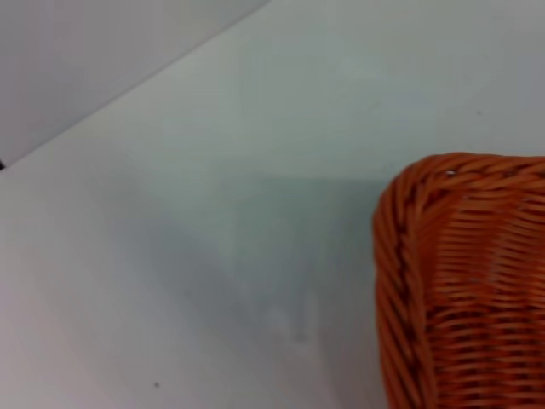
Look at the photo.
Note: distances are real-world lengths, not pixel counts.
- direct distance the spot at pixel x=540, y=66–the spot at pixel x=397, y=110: 10.8 cm
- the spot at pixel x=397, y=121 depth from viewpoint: 32.0 cm
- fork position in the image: no fork in view
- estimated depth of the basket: 27.1 cm
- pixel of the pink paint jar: not in view
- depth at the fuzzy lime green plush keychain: no fuzzy lime green plush keychain in view
